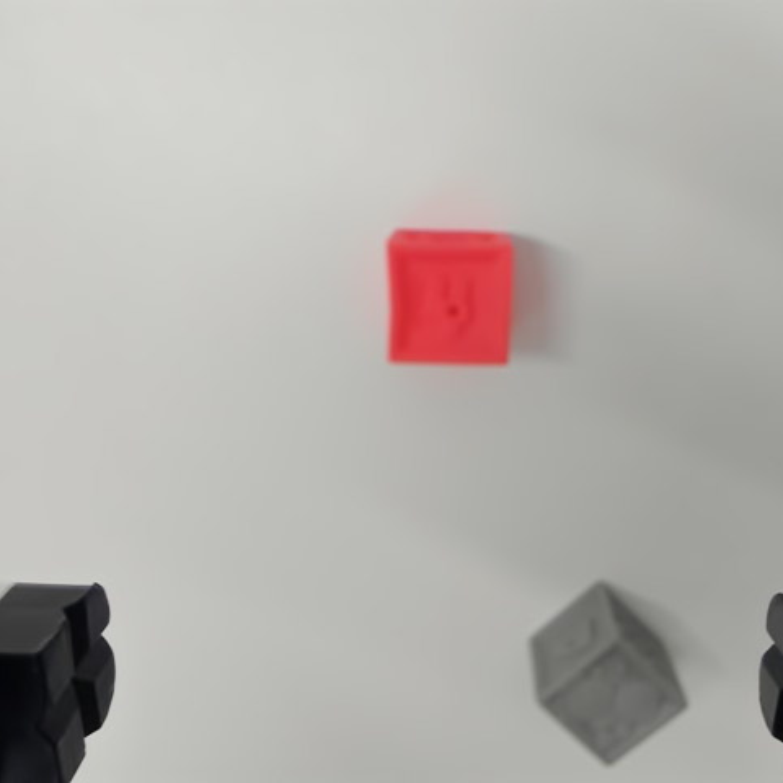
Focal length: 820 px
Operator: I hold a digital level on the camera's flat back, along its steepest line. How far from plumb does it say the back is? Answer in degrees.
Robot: Approx. 73 deg.
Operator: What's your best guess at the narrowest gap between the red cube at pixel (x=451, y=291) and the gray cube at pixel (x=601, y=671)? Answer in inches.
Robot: Approx. 5.8 inches.
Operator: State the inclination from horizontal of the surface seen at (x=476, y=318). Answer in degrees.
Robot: Approx. 8 deg.
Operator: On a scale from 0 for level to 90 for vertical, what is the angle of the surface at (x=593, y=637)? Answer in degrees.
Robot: Approx. 89 deg.
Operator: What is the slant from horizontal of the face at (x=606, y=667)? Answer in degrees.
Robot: Approx. 3 deg.
